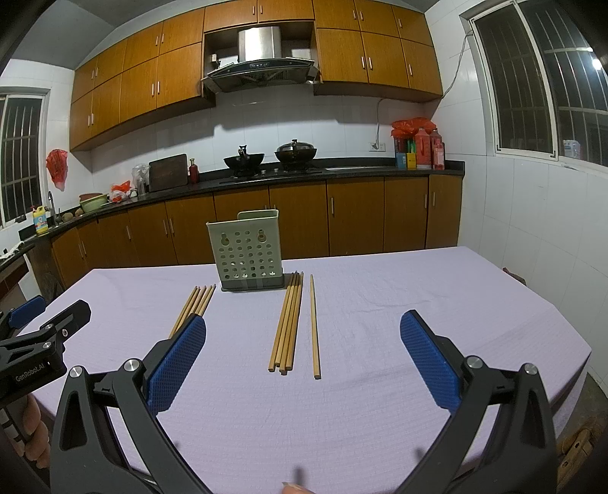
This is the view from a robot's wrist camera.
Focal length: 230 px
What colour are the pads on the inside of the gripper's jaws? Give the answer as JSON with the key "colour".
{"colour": "blue"}
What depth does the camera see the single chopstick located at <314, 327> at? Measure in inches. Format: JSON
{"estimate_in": 14}
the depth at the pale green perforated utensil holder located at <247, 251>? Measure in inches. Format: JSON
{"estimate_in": 17}
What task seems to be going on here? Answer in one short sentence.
The gripper seems to be about to put chopsticks into the holder on the table.
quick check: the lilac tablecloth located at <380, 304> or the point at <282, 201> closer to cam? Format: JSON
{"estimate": "lilac tablecloth located at <380, 304>"}
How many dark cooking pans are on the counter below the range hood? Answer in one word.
Two
